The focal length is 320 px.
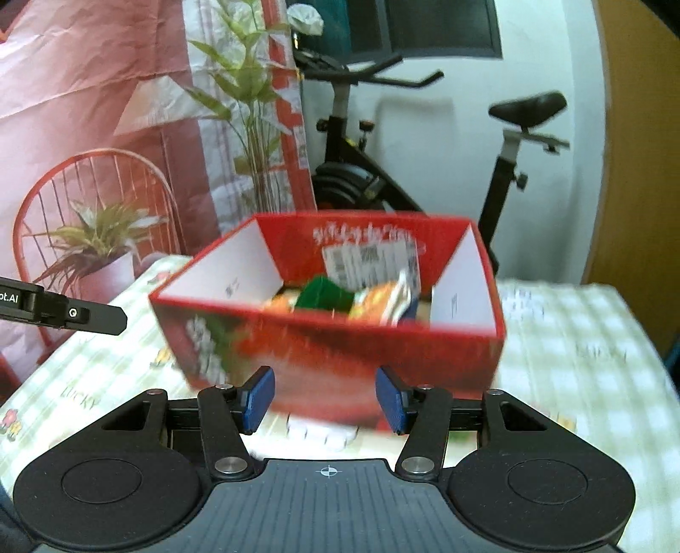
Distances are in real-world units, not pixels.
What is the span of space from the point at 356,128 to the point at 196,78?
0.606 meters

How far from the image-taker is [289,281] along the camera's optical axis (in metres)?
0.489

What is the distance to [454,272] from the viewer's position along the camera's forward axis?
0.354 metres

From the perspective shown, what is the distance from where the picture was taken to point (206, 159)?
718 mm

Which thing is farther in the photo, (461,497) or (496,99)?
(496,99)

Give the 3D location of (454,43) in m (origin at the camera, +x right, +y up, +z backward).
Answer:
(0.529, 1.041, -0.909)

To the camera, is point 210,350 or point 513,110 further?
point 513,110

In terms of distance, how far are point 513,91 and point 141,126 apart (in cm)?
116.7

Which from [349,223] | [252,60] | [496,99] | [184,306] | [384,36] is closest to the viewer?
[184,306]

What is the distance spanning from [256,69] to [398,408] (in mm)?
967

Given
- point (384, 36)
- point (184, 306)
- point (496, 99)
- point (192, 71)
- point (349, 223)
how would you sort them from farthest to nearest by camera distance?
point (384, 36), point (496, 99), point (192, 71), point (349, 223), point (184, 306)

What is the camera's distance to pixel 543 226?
986mm

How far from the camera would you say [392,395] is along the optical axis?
0.102 metres

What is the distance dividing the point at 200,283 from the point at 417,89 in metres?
1.160

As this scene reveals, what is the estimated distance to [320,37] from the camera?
45.82 inches

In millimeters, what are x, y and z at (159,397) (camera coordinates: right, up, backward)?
(-49, -29, -80)

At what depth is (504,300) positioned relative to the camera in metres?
0.424

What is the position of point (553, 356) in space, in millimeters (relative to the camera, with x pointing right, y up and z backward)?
(277, -71, -309)

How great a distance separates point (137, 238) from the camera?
627 mm

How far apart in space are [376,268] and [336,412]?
0.221 m

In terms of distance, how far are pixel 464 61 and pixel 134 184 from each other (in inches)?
45.61

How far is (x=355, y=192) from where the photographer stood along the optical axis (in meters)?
1.073
